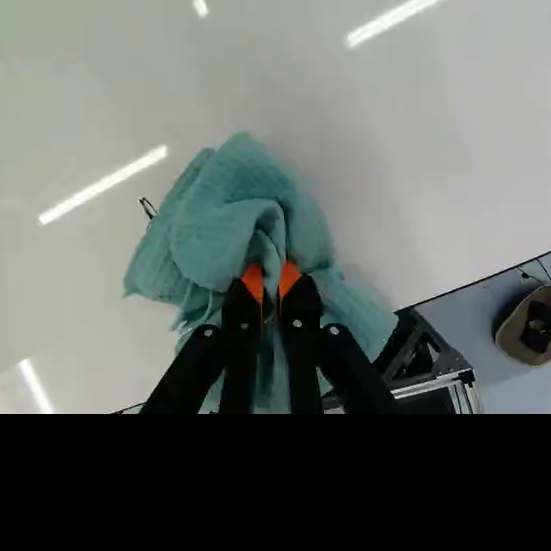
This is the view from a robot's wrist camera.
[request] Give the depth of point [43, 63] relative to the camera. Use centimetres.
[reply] 23.1
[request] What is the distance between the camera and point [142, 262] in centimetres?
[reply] 18.3
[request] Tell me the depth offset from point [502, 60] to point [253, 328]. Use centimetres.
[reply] -6.3
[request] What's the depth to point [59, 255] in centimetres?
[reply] 23.9
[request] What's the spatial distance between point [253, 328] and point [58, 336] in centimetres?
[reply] 28.1
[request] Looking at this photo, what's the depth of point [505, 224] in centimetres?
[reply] 18.3
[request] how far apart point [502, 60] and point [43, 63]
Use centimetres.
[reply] 39.5
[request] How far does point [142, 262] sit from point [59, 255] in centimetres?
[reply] 13.6
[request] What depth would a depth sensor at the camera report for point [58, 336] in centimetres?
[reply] 24.6
